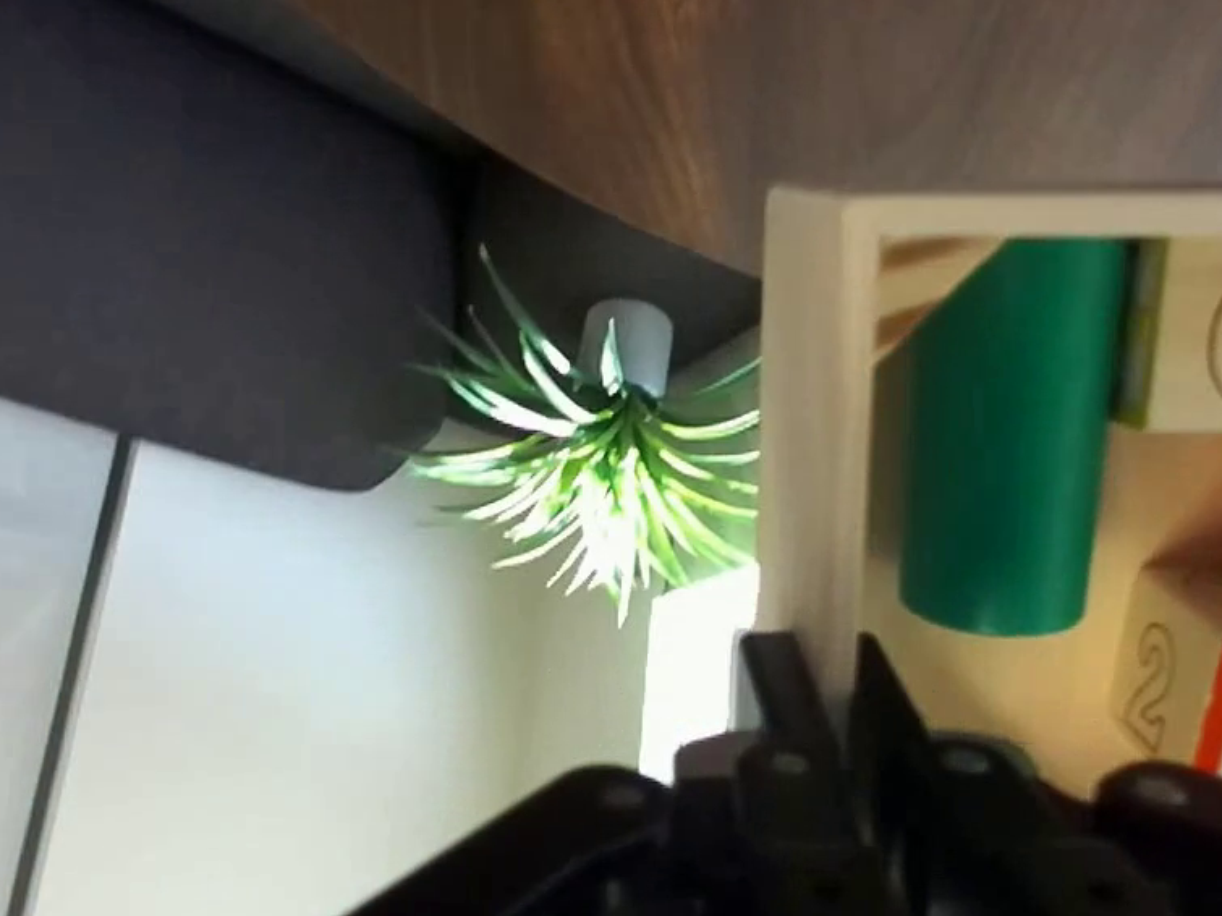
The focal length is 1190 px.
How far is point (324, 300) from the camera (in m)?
1.20
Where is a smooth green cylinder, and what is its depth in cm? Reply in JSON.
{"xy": [1017, 345], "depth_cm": 17.5}
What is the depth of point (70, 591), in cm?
123.5
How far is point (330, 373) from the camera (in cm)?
122.2
